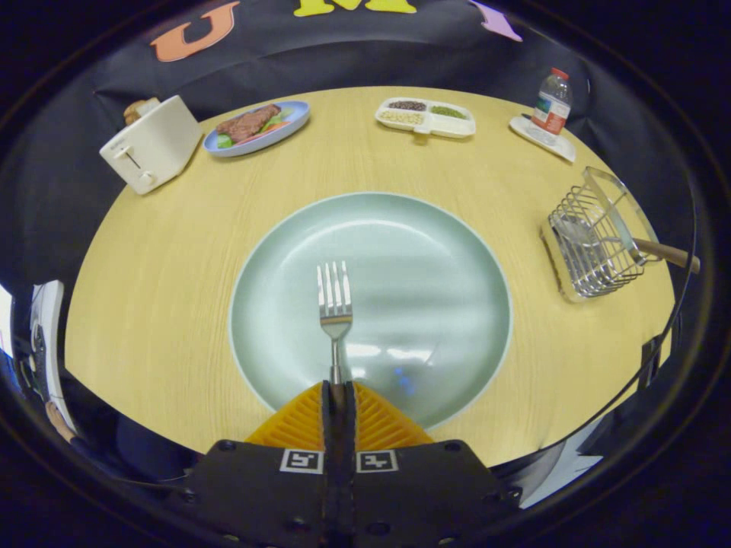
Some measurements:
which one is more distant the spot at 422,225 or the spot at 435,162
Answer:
the spot at 435,162
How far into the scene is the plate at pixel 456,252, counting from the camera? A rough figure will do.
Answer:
19 centimetres
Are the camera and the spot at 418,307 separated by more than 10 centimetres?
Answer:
yes
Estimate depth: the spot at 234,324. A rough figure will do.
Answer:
16 centimetres
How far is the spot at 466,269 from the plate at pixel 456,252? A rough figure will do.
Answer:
2 centimetres
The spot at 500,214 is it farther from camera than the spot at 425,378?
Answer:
yes
